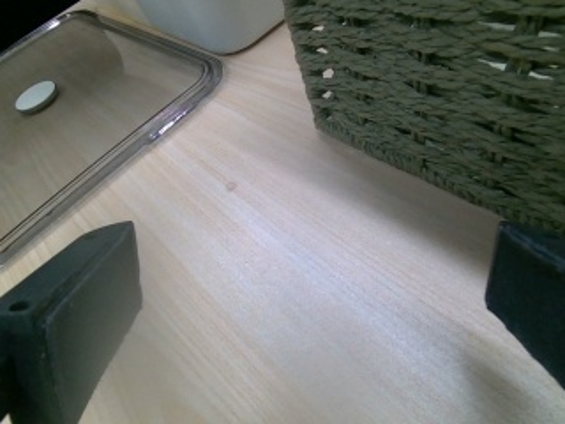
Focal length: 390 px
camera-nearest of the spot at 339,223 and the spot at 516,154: the spot at 516,154
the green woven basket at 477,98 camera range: 4.5 in
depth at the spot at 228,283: 6.2 in
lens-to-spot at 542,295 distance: 3.0 in
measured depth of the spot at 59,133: 10.6 in
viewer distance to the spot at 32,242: 8.2 in
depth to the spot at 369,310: 5.2 in
